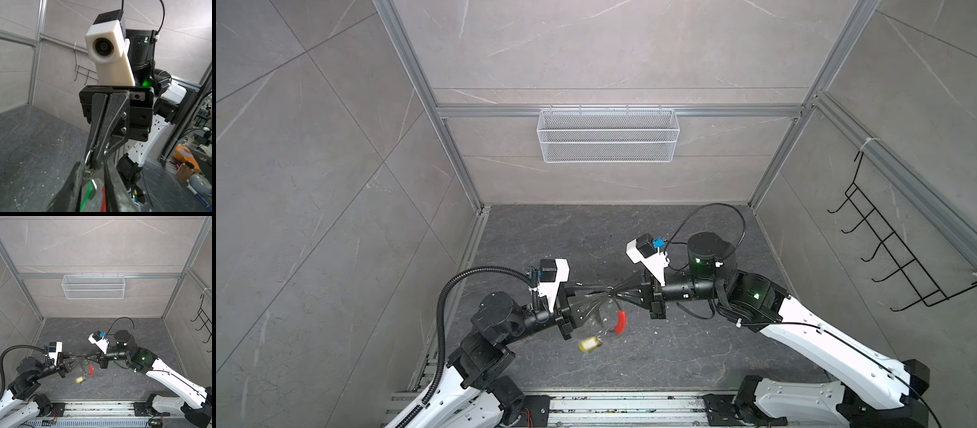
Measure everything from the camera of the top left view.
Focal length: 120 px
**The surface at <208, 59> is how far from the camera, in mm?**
Its depth is about 640 mm.

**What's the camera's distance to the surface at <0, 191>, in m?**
Depth: 0.353 m.

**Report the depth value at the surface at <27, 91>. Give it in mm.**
Around 834 mm.

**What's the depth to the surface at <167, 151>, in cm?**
Depth: 77.5 cm.

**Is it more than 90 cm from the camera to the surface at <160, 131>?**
no

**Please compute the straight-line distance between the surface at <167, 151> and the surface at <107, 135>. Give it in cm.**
Roughly 78.5 cm in a straight line.

